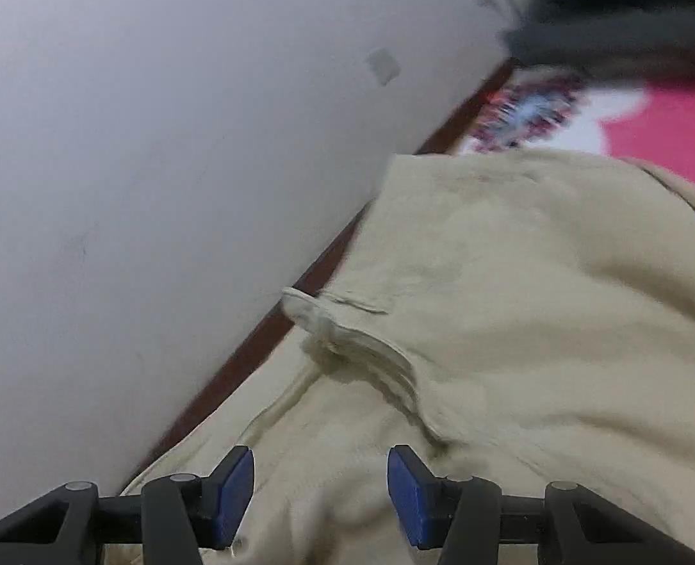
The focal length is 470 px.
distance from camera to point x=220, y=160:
94.9 centimeters
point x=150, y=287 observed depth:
92.5 centimeters
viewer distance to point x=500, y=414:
19.0 centimeters
